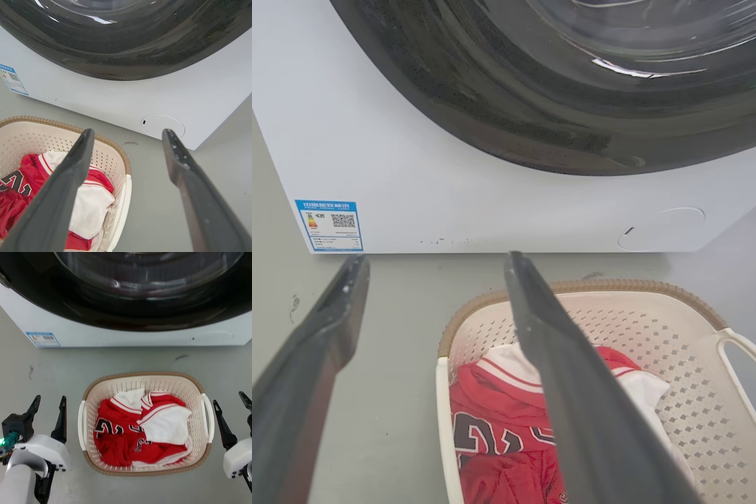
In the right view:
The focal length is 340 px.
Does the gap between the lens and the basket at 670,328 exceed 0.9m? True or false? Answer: False.
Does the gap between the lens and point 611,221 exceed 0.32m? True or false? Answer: True.
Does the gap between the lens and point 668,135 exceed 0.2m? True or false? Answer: True.
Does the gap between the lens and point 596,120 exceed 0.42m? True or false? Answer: False.
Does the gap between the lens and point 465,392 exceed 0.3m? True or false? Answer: True.
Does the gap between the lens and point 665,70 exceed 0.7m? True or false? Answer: False.
